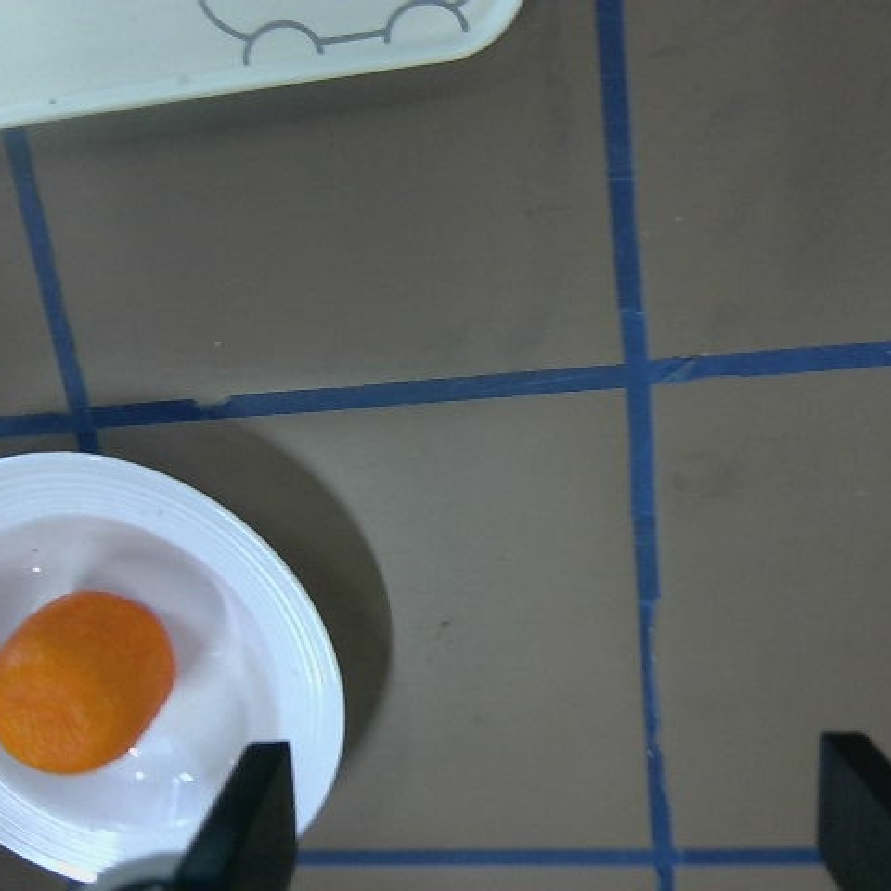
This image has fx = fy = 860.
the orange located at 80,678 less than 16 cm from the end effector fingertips No
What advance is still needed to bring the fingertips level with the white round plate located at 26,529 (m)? About 0.212 m
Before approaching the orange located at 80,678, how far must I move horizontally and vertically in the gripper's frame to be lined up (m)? Left by 0.174 m, then down by 0.051 m
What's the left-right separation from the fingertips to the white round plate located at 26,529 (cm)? Left by 21.1 cm
